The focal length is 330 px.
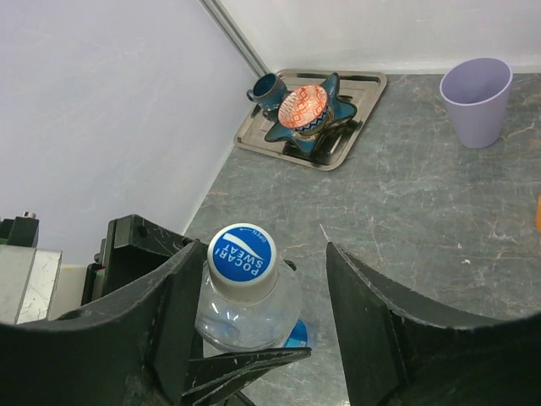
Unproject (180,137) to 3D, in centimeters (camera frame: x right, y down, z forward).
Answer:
(-22.8, -17.1, 85.1)

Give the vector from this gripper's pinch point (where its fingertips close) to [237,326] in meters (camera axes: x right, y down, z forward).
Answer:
(-0.014, 0.043, 0.021)

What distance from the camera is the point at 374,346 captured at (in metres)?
0.08

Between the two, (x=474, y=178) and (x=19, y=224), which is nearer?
(x=19, y=224)

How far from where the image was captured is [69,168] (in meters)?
0.68

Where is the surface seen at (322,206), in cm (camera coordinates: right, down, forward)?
(10.6, 0.6, 65.6)

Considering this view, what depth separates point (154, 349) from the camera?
0.274 feet

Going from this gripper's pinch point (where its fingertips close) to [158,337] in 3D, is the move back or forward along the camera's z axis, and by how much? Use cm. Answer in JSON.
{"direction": "back", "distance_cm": 6.3}

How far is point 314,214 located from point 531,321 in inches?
24.55

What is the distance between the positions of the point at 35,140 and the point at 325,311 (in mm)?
627

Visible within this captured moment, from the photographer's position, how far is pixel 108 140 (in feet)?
2.38

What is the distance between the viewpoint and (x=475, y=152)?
0.54 m

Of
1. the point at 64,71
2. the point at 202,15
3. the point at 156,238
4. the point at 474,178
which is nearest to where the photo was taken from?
the point at 156,238

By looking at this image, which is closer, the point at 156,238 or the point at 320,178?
the point at 156,238

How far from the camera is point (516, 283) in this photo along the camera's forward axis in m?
0.44

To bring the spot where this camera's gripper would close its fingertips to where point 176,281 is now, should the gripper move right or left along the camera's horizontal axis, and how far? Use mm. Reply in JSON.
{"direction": "left", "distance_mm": 27}

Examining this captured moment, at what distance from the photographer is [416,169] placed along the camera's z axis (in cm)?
58.6

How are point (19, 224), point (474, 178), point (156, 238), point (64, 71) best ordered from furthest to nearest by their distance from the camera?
point (64, 71)
point (474, 178)
point (156, 238)
point (19, 224)

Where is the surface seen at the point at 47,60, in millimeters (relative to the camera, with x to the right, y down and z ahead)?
(-415, -269, 613)

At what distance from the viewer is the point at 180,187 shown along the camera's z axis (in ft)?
2.90

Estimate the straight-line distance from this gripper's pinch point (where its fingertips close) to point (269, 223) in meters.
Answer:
0.56

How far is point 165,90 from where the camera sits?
0.79 meters

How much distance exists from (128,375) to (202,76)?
0.88 metres

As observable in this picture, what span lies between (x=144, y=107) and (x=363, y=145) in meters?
0.50

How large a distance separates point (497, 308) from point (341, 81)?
0.57 m

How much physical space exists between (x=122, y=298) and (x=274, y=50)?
36.00 inches

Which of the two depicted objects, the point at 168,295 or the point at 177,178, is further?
the point at 177,178
